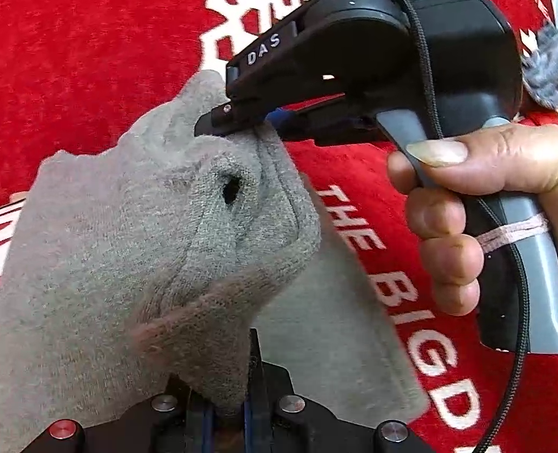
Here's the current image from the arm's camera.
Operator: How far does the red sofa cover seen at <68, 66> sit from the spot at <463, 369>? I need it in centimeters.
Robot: 42.0 centimeters
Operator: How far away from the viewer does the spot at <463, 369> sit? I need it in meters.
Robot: 0.173 meters
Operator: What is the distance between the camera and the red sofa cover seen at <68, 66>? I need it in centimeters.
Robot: 25.3 centimeters
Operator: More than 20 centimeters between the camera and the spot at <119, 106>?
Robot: yes
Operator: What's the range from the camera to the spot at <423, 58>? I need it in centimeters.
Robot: 9.4 centimeters
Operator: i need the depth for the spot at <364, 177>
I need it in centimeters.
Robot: 35.5 centimeters
